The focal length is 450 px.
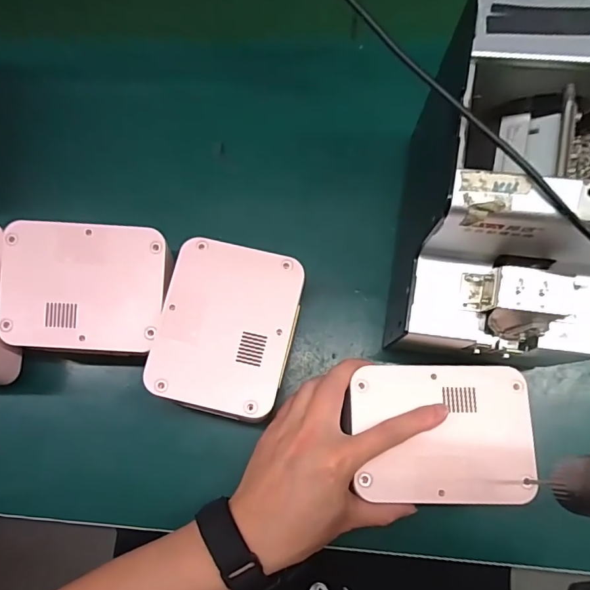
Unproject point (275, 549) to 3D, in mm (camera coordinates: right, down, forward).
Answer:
(-12, 164, 264)

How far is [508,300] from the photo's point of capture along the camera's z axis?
0.957 ft

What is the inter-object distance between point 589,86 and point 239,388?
287mm

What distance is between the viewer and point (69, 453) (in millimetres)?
401

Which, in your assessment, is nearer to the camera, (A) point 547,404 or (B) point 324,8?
(A) point 547,404

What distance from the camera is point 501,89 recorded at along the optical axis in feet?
1.012

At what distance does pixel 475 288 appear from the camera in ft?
1.038

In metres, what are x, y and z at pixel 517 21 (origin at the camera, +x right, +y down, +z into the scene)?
(0.115, -0.138, 0.285)

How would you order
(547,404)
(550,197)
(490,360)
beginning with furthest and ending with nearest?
(547,404)
(490,360)
(550,197)

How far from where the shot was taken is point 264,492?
28.1 centimetres

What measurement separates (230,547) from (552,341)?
24.9cm

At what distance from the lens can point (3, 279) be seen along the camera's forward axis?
0.349 meters

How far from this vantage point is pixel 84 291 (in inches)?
13.85

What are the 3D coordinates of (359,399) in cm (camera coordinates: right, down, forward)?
(4.6, 7.9, 32.5)

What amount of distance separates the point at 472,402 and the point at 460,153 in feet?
0.546

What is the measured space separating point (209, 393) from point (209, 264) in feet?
0.328

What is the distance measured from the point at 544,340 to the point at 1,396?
0.439 m

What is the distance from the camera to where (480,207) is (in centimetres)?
26.3

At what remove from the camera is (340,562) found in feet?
1.421

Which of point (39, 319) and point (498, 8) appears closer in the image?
point (498, 8)

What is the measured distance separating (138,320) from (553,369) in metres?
0.336

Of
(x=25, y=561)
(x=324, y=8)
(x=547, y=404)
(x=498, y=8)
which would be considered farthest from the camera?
(x=25, y=561)

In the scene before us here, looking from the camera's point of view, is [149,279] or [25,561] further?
[25,561]
